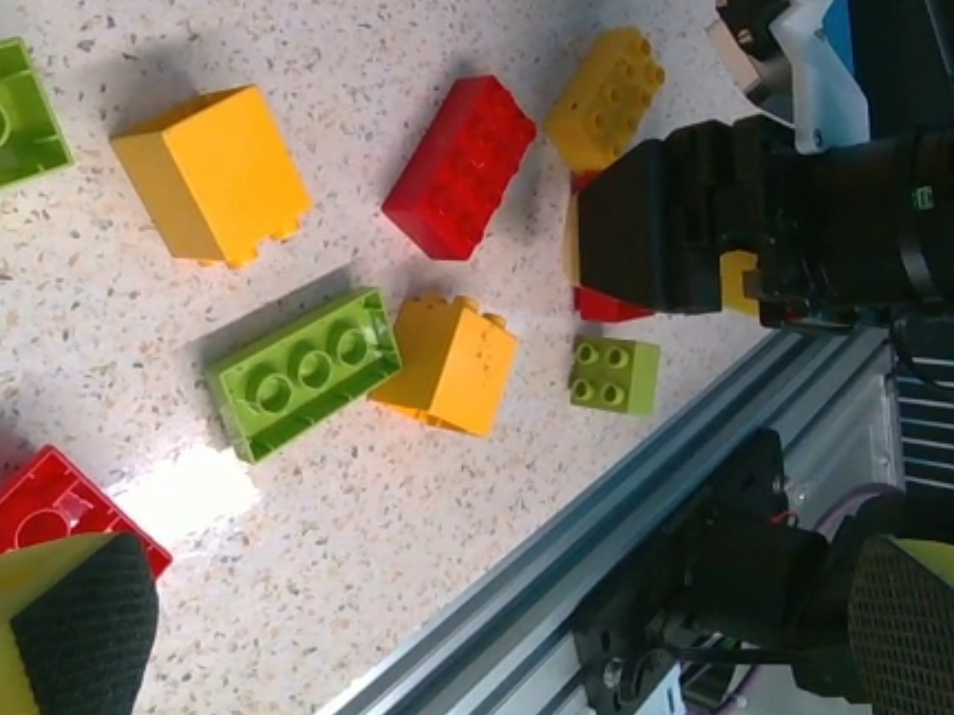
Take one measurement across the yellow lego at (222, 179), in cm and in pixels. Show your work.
Actual span: about 4.2 cm
Endpoints: (151, 215), (286, 148)
Span in the image = sqrt((286 - 151)^2 + (215 - 148)^2) = 151 px
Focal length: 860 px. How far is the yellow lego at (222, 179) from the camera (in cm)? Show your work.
Distance from the camera = focal length * actual span / span in the image = 860 * 4.2 / 151 = 23.9 cm
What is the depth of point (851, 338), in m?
0.625
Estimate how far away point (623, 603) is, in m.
0.409
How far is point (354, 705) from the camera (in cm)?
30.6
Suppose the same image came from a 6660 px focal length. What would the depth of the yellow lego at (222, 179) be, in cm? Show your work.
Distance from the camera = focal length * actual span / span in the image = 6660 * 4.2 / 151 = 185.2 cm
